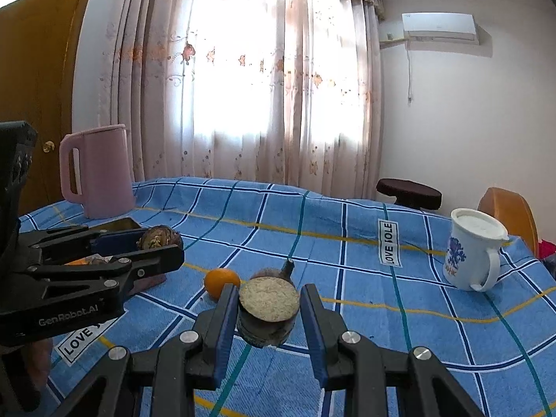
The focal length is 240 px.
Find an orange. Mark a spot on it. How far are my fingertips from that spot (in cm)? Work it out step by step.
Where the fingertips would meet: pixel (269, 295), depth ~ 12.9 cm
Orange: pixel (217, 277), depth ~ 25.2 cm
Forward = object depth - fingertip depth = 25.2 - 12.9 = 12.3 cm
Right of the fingertips ~ -5.4 cm
Down from the fingertips ~ 1.6 cm
Distance = sqrt(forward**2 + right**2 + down**2) = sqrt(12.3**2 + (-5.4)**2 + 1.6**2) = 13.5 cm
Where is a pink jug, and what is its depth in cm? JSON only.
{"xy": [105, 196], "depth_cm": 46.6}
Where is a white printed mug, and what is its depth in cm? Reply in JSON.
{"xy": [472, 262], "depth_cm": 23.8}
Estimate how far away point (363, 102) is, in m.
1.897
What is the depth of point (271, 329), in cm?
9.9
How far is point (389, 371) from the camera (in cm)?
6.0
